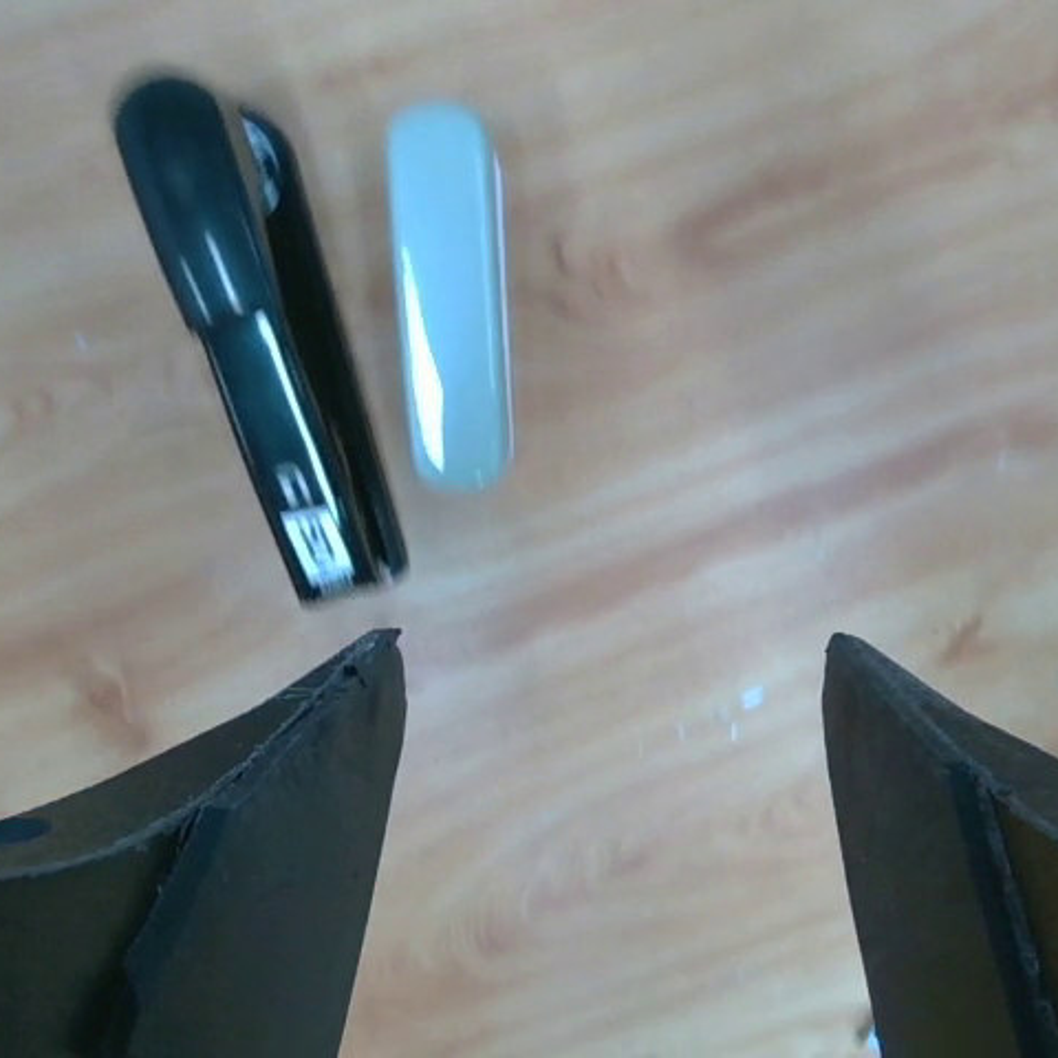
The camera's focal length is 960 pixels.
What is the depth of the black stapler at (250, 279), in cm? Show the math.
Actual size ≈ 13.9 cm
Edge pixels: (180, 77), (358, 586)
Apparent size = √((358 - 180)² + (586 - 77)²) = 539 px
Distance = focal length × actual size / apparent size = 960 × 13.9 / 539 = 24.8 cm
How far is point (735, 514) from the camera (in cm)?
31.5
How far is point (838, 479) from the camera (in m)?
0.316
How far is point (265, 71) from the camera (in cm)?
28.9
